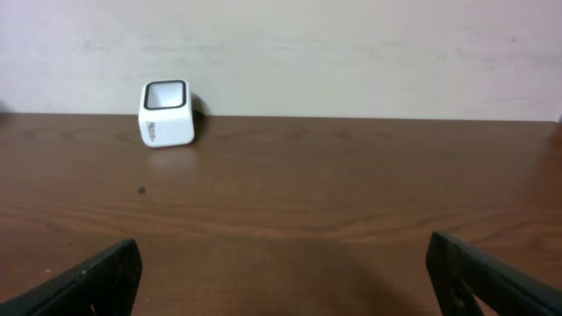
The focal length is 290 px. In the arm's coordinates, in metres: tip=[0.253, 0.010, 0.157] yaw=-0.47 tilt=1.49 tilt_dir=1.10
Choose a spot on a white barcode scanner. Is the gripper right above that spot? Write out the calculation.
White barcode scanner: at (164, 111)
Where the gripper would land: below the image
Error right in the image ≈ -0.192 m
Error up in the image ≈ 0.381 m
Image right, in the arm's axes = (cos(yaw), sin(yaw)) = (cos(-0.47), sin(-0.47)) = (0.892, -0.453)
Image up, in the arm's axes = (-sin(yaw), cos(yaw)) = (0.453, 0.892)
Move = error right × image right + error up × image up = -0.192 × (0.892, -0.453) + 0.381 × (0.453, 0.892) = (0.001, 0.427) m
Goal = tip + move = (0.253, 0.010) + (0.001, 0.427) = (0.254, 0.437) m
Length of the move = √(0.001² + 0.427²) = 0.427 m
Lined up (within 0.02 m)? 0.427 ≥ 0.02, so no
